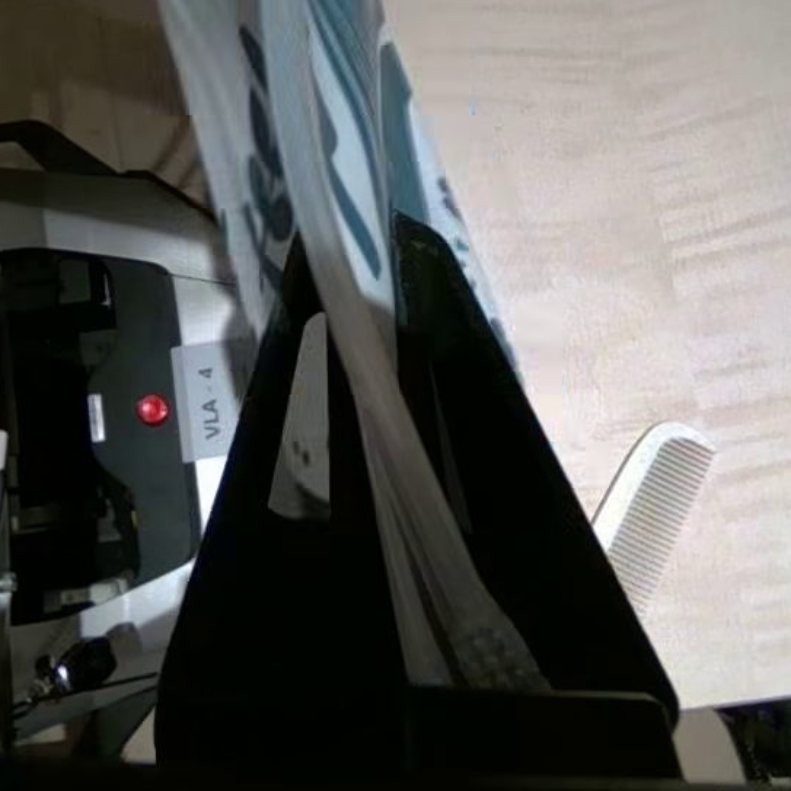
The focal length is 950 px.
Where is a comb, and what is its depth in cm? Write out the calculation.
Location: (654, 490)
Edge pixels: (606, 494), (682, 527)
Apparent span = √((682 - 606)² + (527 - 494)²) = 83 px
True span ≈ 2.6 cm
Depth = focal length · true span / apparent span = 950 · 2.6 / 83 = 29.8 cm
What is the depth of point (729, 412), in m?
0.308
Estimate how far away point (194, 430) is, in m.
0.812
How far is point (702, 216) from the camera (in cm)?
32.3
